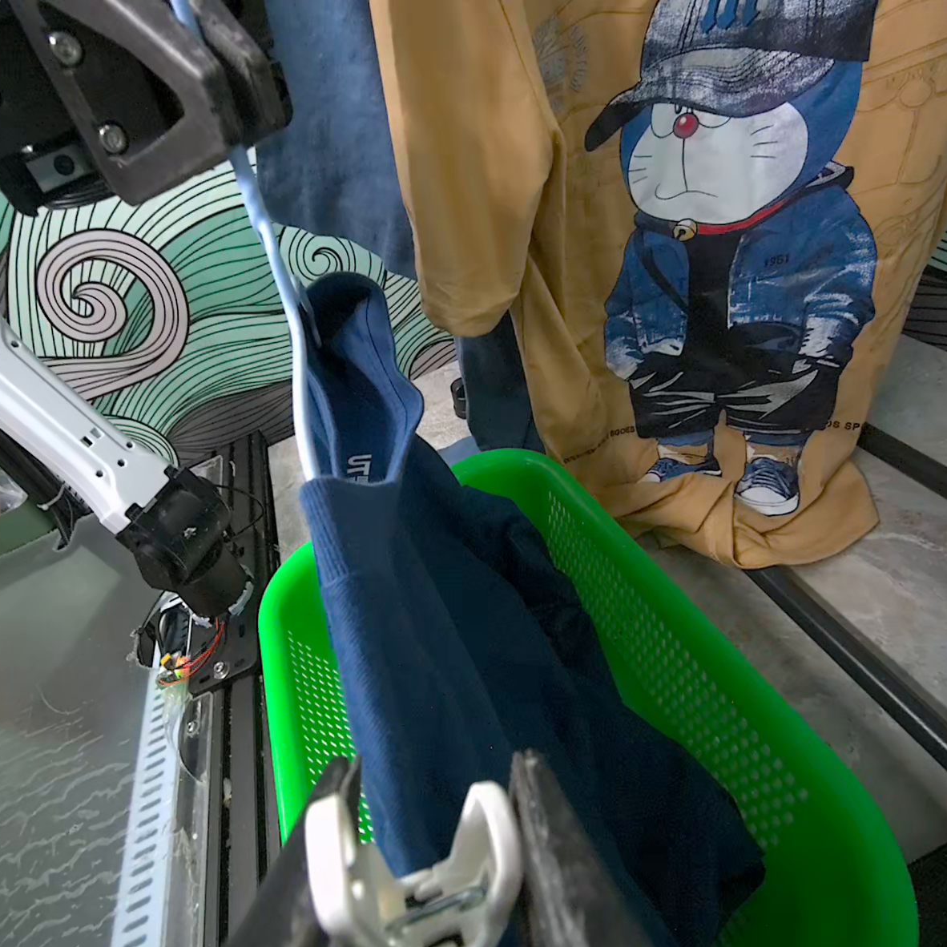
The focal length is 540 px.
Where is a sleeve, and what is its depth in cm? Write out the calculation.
Pixel: (472, 125)
Opposite edges: (397, 172), (556, 145)
Apparent span = sqrt((556 - 397)**2 + (172 - 145)**2) = 161 px
Actual span ~ 8.2 cm
Distance from the camera = focal length * actual span / apparent span = 540 * 8.2 / 161 = 27.5 cm
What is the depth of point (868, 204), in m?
0.348
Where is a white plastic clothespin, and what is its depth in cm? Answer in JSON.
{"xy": [461, 892], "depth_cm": 7.4}
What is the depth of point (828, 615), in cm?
37.0
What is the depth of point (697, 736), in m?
0.328
